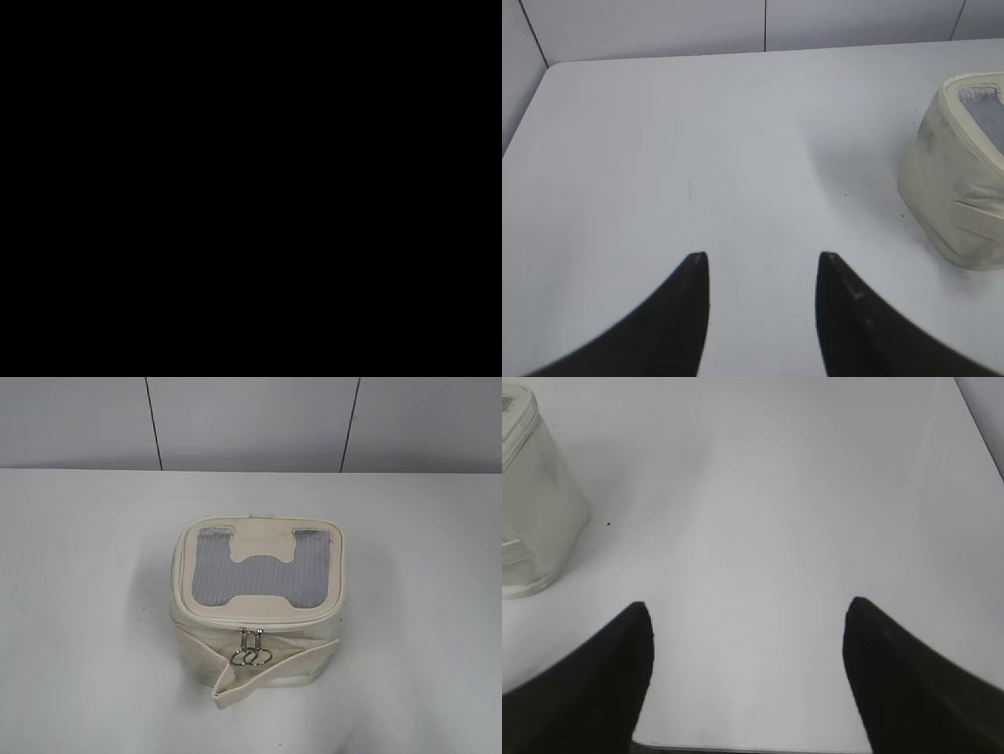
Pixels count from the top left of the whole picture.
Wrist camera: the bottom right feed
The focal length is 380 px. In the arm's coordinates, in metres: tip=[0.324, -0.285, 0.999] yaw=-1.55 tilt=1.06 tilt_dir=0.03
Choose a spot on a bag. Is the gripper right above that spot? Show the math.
Bag: at (533, 518)
Where the gripper would land: (753, 750)
Error right in the picture ≈ -0.182 m
Error up in the picture ≈ 0.172 m
Picture right, in the arm's axes = (cos(yaw), sin(yaw)) = (cos(-1.55), sin(-1.55)) = (0.021, -1.000)
Picture up, in the arm's axes = (-sin(yaw), cos(yaw)) = (1.000, 0.021)
Move = error right × picture right + error up × picture up = -0.182 × (0.021, -1.000) + 0.172 × (1.000, 0.021) = (0.168, 0.186) m
New position = tip + move = (0.324, -0.285) + (0.168, 0.186) = (0.492, -0.099) m
Distance to move = √(0.168² + 0.186²) = 0.251 m
Lined up (within 0.02 m)? 0.251 ≥ 0.02, so no
